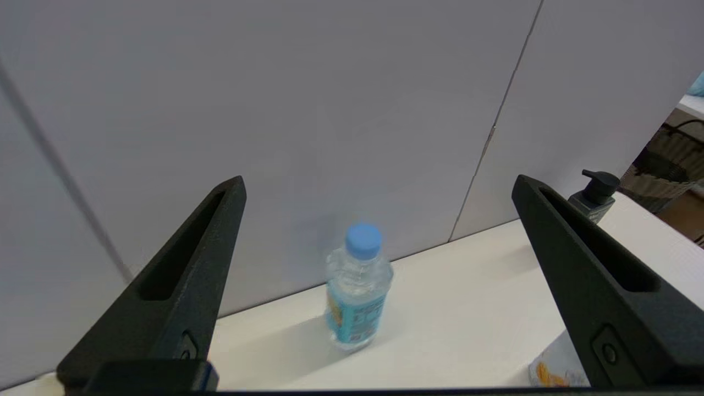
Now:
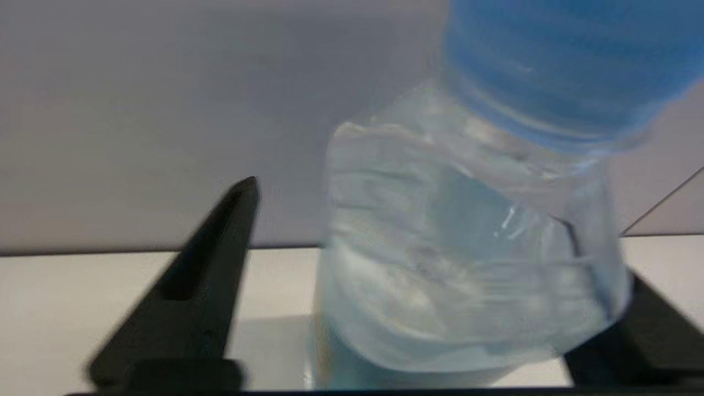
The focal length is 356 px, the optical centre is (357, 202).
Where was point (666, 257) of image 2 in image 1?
[471, 244]
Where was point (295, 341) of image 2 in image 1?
[318, 327]
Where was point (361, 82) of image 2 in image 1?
[320, 229]
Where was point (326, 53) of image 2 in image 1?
[308, 226]
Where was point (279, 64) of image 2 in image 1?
[294, 233]
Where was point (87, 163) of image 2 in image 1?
[228, 281]
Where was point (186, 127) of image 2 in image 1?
[264, 259]
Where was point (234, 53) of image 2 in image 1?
[280, 235]
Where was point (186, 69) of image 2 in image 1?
[266, 243]
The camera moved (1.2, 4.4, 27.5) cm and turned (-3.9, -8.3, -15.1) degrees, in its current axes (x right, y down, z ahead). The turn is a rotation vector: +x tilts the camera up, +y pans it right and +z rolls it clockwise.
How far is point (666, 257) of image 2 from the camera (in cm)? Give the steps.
Match in image 1: (471, 244)
Lens distortion: small
Without the rotation = (471, 244) rotated by (3.9, 8.3, 15.1) degrees = (516, 258)
Shift in x = 516 - 666 = -150 px
Pixels from centre = 516 - 357 = 159 px
Depth = (focal length * move right - pixels from centre * move ahead) / shift = (356 * 1.2 - 159 * 27.5) / (-150) = (427.2 - 4372.5) / (-150) = -3945.3 / (-150) = 26.3 cm
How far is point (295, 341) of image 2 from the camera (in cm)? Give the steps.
Match in image 1: (318, 327)
Lens distortion: small
Without the rotation = (318, 327) rotated by (3.9, 8.3, 15.1) degrees = (342, 292)
Shift in y = 292 - 341 = -49 px
Pixels from centre = 292 - 202 = 90 px
Depth = (focal length * move down - pixels from centre * move ahead) / shift = (356 * 4.4 - 90 * 27.5) / (-49) = (1566.4 - 2475) / (-49) = -908.6 / (-49) = 18.5 cm
